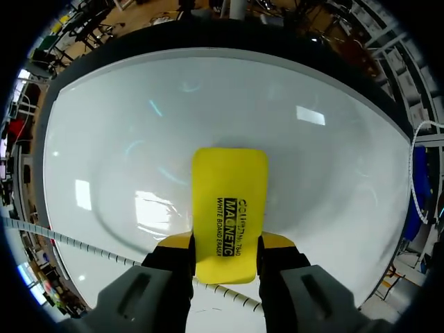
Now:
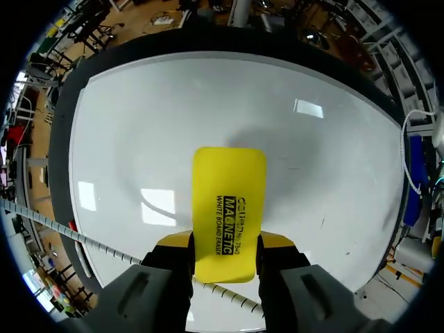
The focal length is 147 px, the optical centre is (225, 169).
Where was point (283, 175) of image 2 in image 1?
hidden
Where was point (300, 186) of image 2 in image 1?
hidden
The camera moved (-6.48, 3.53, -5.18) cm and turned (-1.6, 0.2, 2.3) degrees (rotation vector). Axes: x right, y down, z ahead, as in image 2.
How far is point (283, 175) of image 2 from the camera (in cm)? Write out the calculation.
Match in image 1: hidden, so can't triangulate
Estimated depth: about 17.2 cm
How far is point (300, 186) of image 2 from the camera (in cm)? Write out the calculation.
Match in image 1: hidden, so can't triangulate
Estimated depth: about 17.4 cm
